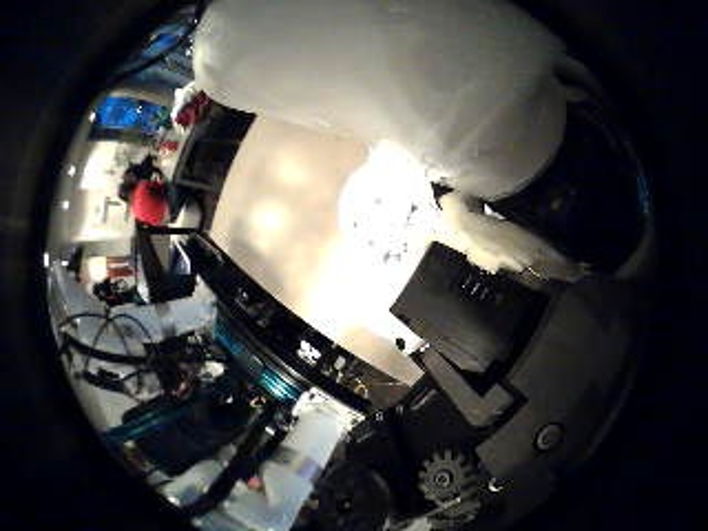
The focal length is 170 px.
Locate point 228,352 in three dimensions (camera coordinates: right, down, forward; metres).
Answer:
(-0.370, 0.275, 0.384)

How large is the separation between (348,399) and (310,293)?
24.6 cm

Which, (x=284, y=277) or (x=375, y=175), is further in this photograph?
(x=284, y=277)

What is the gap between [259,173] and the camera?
14.75 inches

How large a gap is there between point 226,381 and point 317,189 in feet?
2.504

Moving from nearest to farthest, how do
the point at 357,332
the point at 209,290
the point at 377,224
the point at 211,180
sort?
the point at 377,224, the point at 357,332, the point at 209,290, the point at 211,180

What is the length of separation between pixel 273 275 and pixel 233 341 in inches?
9.24

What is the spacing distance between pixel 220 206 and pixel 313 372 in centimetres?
55.0

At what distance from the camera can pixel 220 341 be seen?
391 mm

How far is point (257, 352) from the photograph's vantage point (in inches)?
13.37

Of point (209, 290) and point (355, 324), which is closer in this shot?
point (355, 324)

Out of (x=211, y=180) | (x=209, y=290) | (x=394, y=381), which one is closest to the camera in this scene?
(x=209, y=290)

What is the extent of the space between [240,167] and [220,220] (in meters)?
0.175

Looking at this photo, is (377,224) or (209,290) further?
(209,290)

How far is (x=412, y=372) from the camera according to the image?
286mm

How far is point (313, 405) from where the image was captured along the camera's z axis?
0.285 meters

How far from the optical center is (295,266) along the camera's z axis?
1.142 feet

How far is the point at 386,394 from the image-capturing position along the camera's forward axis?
103.8 cm

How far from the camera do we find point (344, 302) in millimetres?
319

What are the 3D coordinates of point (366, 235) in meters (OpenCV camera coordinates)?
(0.018, -0.036, 0.239)

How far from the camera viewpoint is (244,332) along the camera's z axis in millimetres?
349

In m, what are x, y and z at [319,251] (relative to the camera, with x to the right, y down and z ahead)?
(-0.067, -0.019, 0.330)

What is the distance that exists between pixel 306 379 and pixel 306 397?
0.144 ft
